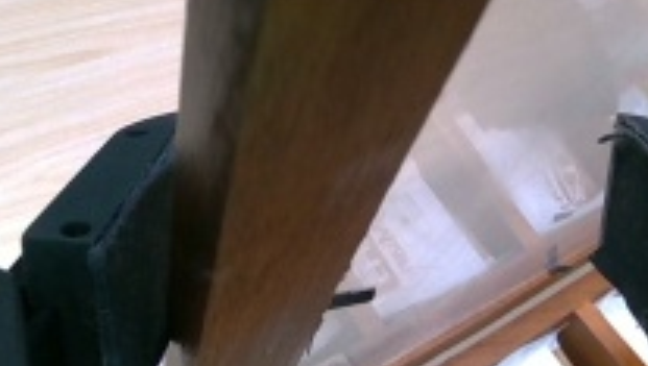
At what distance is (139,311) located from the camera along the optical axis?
76mm

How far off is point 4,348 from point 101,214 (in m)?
0.017

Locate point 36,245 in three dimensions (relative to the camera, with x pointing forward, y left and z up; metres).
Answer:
(0.069, 0.028, -0.006)

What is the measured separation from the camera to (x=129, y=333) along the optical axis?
75mm

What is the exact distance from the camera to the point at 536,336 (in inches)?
7.95

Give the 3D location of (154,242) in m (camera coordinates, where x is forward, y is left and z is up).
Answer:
(0.078, 0.019, -0.007)

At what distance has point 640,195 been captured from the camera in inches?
3.21

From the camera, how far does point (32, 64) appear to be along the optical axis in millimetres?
303

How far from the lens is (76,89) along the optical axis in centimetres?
29.8

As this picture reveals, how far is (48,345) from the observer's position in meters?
0.068

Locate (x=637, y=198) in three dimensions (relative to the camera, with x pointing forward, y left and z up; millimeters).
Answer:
(82, -38, -2)

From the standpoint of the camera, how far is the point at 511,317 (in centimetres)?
20.3

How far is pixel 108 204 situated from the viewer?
73 mm
